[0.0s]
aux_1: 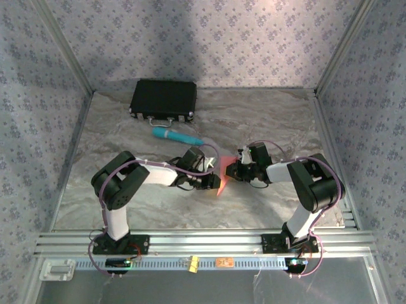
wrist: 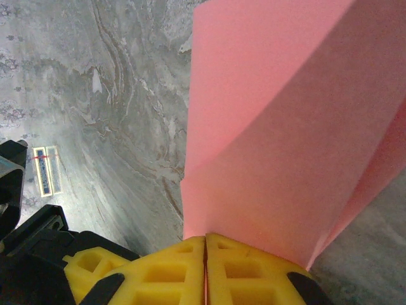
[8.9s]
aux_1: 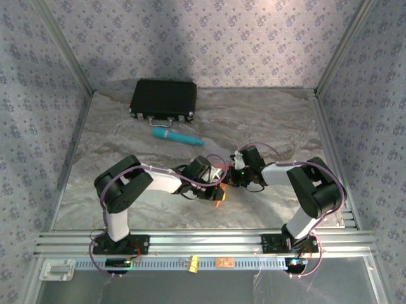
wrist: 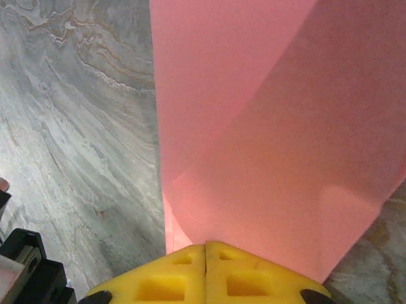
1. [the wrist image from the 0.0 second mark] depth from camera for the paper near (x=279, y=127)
Roughly 2.6 inches.
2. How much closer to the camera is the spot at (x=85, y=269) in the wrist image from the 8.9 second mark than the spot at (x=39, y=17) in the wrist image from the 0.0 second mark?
5.5 inches.
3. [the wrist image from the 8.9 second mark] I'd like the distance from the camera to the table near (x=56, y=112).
Roughly 6.7 inches.
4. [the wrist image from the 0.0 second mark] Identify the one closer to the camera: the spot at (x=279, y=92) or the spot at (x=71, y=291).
The spot at (x=279, y=92).
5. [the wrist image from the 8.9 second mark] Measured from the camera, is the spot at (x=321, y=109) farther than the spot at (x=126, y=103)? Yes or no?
No.
